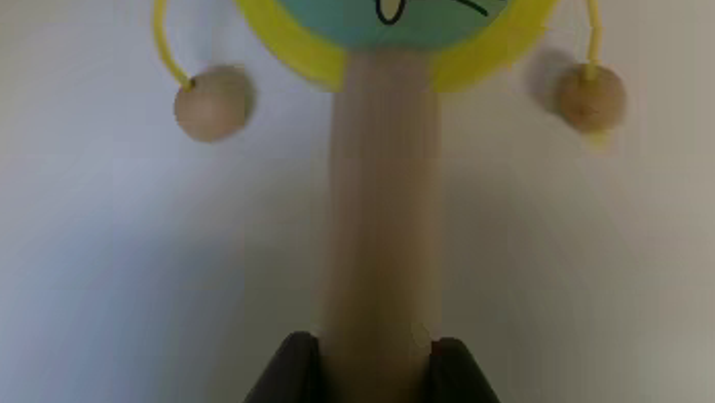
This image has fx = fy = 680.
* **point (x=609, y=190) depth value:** 12.7 centimeters
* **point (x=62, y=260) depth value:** 12.2 centimeters
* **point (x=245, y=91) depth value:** 12.8 centimeters
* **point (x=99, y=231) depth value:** 12.4 centimeters
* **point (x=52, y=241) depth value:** 12.3 centimeters
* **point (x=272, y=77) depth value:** 12.9 centimeters
